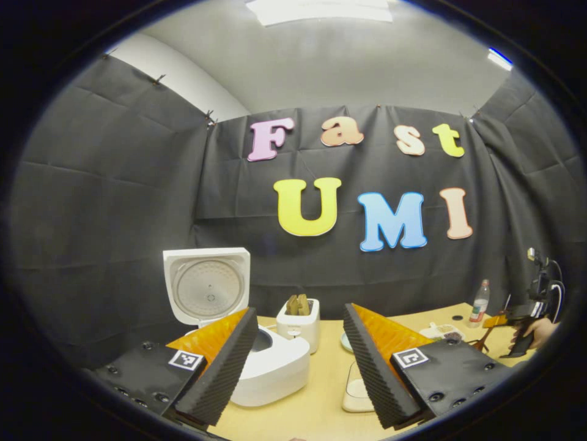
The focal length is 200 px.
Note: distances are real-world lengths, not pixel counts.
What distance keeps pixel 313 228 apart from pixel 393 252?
42.2cm

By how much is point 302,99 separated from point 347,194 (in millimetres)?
2504

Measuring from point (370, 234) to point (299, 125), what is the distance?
86.8cm

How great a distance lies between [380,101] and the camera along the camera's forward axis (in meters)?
2.156

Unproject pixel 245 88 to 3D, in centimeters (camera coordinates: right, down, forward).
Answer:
(-76.0, -233.1, 231.8)

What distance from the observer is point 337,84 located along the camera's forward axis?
203.3cm

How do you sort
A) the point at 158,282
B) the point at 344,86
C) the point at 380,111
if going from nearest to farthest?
the point at 158,282 → the point at 380,111 → the point at 344,86

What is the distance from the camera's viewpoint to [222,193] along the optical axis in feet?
3.778

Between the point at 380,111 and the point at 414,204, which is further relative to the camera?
the point at 380,111

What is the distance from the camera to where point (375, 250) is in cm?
88.5

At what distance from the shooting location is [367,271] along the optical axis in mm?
873

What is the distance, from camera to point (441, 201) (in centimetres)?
81.9

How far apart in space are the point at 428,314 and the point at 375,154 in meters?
1.008

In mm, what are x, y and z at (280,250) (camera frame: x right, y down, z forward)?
(-68, 174, 996)

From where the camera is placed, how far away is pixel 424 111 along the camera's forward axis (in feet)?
3.085

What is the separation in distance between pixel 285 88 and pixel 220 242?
268.4 centimetres

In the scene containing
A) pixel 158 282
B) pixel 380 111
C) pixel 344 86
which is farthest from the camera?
pixel 344 86

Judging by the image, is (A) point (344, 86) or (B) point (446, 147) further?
(A) point (344, 86)

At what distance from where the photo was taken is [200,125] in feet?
4.066

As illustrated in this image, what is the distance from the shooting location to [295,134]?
43.98 inches

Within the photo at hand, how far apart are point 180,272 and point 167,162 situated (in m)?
0.878

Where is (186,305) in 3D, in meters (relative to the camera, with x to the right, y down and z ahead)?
(-0.307, 0.275, 0.449)
